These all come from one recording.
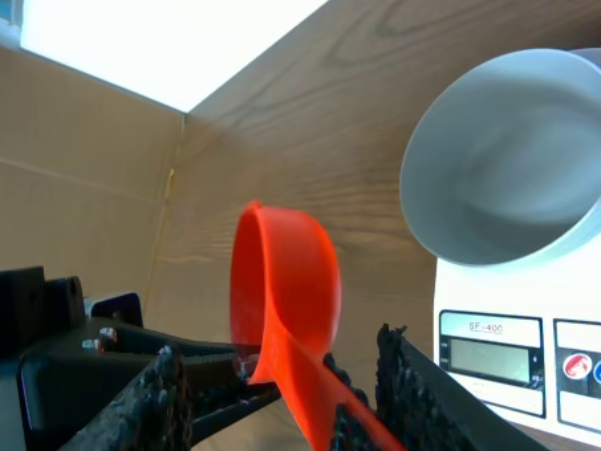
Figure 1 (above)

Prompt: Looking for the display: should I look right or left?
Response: right

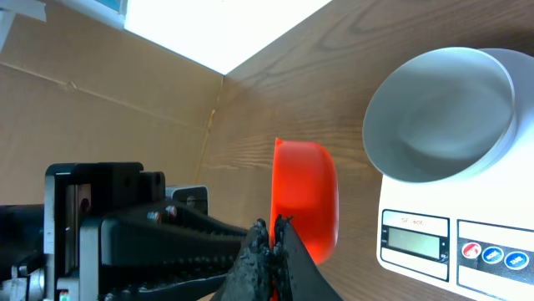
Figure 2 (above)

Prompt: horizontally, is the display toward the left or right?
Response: right

